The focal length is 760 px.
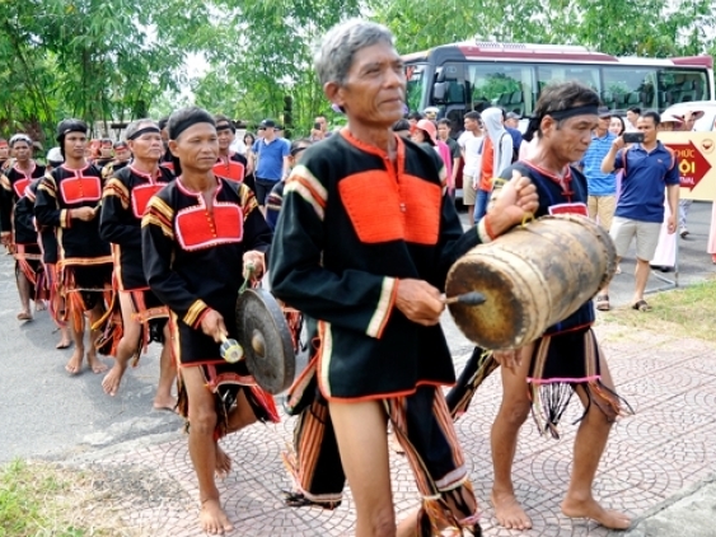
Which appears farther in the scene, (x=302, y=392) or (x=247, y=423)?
(x=247, y=423)

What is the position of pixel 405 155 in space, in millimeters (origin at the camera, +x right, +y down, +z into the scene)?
(154, -369, 2490)

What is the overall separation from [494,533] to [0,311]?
264 inches

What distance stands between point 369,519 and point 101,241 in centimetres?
442

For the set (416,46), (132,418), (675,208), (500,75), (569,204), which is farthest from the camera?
(416,46)

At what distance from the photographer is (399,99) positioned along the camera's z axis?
237 centimetres

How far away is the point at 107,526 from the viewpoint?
3.48m

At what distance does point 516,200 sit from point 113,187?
329cm

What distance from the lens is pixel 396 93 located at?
2.35 meters

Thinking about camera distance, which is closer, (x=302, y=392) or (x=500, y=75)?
(x=302, y=392)

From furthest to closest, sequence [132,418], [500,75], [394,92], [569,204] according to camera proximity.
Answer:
1. [500,75]
2. [132,418]
3. [569,204]
4. [394,92]

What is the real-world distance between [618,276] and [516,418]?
20.6ft

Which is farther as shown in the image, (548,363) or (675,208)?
(675,208)

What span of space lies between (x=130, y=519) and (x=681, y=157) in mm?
8164

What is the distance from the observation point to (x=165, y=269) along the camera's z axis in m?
3.54

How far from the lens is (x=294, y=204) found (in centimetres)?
236

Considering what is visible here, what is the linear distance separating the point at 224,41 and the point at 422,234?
16.8 m

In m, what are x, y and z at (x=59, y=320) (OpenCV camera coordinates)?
(-2.70, 0.46, 6.79)

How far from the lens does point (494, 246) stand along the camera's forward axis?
2393 millimetres

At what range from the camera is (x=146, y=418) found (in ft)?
16.5

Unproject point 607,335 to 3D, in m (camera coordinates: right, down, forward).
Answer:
(2.13, 0.57, 6.54)

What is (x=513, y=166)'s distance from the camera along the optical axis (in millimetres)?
3380

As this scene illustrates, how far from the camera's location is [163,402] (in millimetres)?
5120
